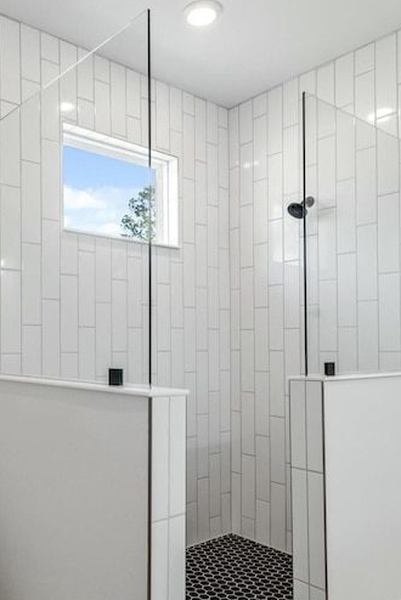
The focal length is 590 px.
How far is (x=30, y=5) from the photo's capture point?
2497 millimetres

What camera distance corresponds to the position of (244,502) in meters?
3.44

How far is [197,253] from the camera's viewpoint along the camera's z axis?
3.40 meters

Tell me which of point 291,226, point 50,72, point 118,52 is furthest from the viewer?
point 291,226

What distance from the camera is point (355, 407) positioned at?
7.06ft

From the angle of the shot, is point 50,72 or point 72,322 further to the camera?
point 50,72

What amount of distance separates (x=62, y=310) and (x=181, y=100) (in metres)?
1.99

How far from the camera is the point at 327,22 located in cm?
280

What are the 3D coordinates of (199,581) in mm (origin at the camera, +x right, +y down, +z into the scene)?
(-12, 1303, 2781)

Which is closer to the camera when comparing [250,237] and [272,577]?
[272,577]

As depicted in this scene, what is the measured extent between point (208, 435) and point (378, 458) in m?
1.30

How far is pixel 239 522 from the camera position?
3457 mm

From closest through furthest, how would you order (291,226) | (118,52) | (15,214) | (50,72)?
(118,52) → (15,214) → (50,72) → (291,226)

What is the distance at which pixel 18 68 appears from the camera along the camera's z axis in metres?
2.62

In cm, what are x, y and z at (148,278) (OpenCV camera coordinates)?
(-14, -6, 153)

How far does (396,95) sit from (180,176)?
1.16 metres

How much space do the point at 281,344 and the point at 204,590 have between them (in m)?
1.32

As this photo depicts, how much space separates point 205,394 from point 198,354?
0.23 m

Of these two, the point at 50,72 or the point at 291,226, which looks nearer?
the point at 50,72

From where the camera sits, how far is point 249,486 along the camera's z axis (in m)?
3.42

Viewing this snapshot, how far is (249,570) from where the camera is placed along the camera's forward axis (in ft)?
9.63

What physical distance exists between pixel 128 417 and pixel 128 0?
1913mm

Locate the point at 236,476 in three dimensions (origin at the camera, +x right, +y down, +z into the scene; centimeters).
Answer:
(20, 103, 351)
